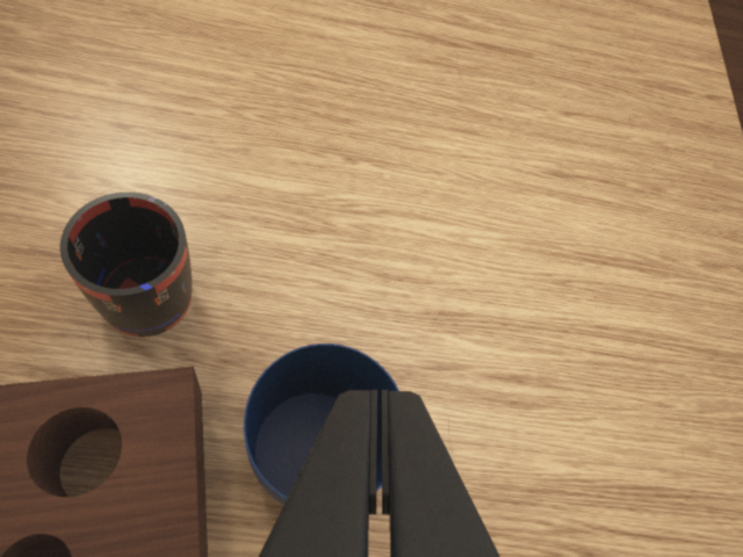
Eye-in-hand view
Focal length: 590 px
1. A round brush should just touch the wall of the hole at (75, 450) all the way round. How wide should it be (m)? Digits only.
0.051
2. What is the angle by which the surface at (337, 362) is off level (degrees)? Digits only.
88
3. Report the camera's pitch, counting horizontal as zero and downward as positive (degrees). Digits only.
62
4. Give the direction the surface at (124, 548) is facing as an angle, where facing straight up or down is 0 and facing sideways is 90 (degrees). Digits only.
0
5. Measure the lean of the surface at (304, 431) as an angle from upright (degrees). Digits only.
90
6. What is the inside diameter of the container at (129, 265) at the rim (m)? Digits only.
0.068
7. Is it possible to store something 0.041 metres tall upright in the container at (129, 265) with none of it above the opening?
Yes
